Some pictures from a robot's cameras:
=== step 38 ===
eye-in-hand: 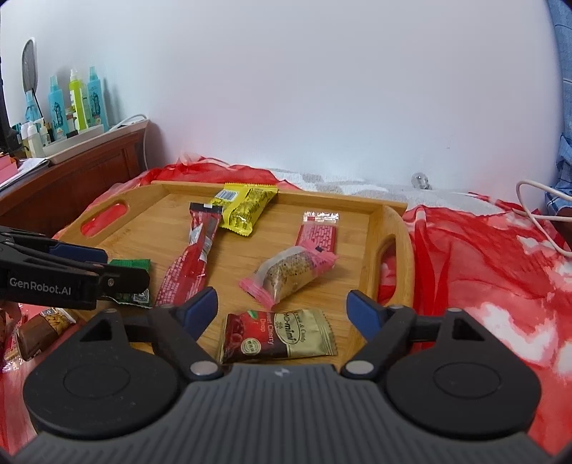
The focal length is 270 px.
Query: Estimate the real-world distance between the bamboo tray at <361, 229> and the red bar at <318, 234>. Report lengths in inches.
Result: 2.0 inches
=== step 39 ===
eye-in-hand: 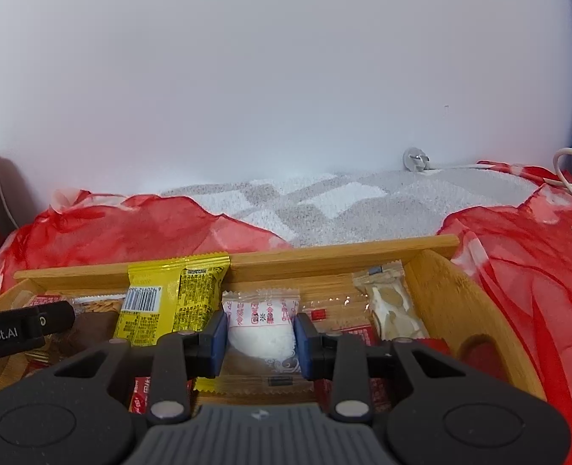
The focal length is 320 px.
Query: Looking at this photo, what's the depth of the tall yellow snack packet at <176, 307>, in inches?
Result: 6.8 inches
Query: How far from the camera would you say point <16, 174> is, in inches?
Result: 15.7 inches
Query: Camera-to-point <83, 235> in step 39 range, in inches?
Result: 12.1 inches
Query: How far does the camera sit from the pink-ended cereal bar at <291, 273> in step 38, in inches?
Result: 7.4 inches
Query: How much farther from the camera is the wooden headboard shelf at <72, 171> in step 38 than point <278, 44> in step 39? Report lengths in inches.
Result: 3.5 inches
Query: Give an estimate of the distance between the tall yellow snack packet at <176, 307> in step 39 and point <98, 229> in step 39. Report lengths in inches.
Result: 8.3 inches
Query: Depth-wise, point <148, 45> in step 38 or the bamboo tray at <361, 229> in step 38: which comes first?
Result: The bamboo tray at <361, 229> in step 38
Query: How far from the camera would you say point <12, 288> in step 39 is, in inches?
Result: 7.8 inches
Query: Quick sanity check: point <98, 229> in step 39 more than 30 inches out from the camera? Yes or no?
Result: No
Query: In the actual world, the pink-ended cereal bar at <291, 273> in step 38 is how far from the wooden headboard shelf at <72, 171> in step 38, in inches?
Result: 20.0 inches
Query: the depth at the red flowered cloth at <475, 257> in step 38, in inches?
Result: 9.0 inches
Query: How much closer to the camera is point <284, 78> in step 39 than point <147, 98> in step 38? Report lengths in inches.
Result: 9.4 inches
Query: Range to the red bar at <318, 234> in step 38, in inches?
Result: 10.0 inches
